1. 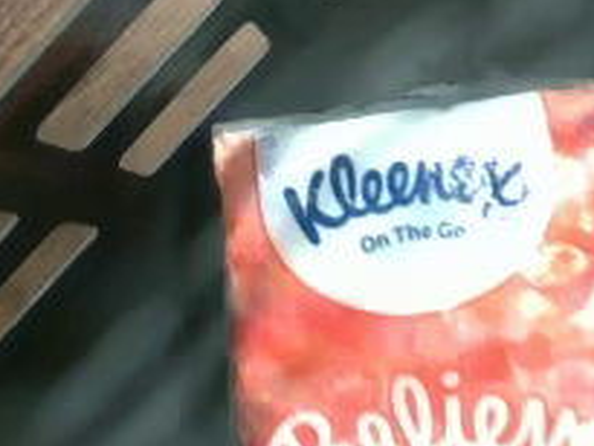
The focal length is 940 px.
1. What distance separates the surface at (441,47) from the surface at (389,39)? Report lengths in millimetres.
Straight-line distance, the surface at (441,47) to the surface at (389,39): 8 mm.
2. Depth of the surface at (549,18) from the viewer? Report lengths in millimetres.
The surface at (549,18) sits 139 mm from the camera.
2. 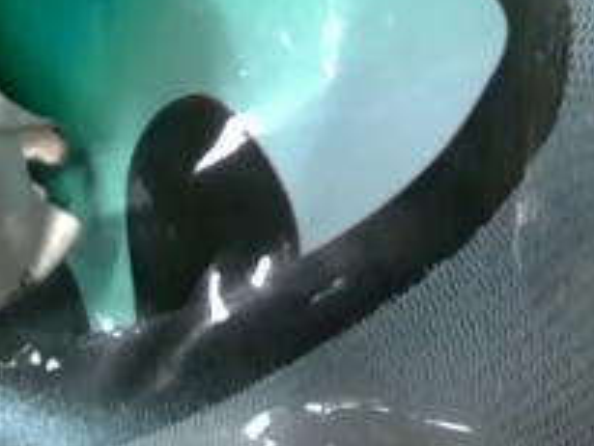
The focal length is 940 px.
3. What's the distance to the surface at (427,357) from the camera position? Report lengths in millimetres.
The surface at (427,357) has a depth from the camera of 92 mm.
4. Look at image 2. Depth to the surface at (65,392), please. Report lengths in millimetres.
The surface at (65,392) appears at a camera distance of 96 mm.
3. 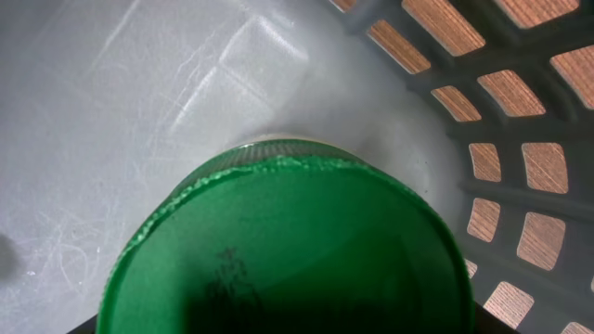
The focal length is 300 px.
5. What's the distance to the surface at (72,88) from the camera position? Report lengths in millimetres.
The surface at (72,88) has a depth from the camera of 119 mm.
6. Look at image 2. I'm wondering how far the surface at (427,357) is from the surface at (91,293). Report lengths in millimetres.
The distance separating the surface at (91,293) and the surface at (427,357) is roughly 34 mm.
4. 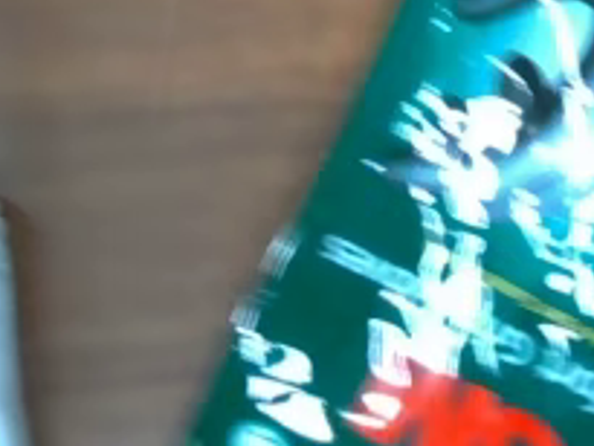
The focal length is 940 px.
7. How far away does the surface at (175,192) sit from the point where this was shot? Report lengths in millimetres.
Seen from the camera, the surface at (175,192) lies at a depth of 296 mm.
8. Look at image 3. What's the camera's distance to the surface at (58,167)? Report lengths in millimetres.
The camera is separated from the surface at (58,167) by 121 mm.
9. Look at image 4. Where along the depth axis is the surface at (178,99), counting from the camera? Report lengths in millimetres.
The z-distance from the camera to the surface at (178,99) is 296 mm.
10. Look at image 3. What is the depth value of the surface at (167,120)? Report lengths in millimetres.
Along the camera's viewing axis, the surface at (167,120) is 126 mm out.
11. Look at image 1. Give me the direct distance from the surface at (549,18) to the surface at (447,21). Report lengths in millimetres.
In the real scene, the surface at (549,18) and the surface at (447,21) are separated by 15 mm, point to point.
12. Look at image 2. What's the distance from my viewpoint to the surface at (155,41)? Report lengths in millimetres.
From where the picture was taken, the surface at (155,41) is about 93 mm away.
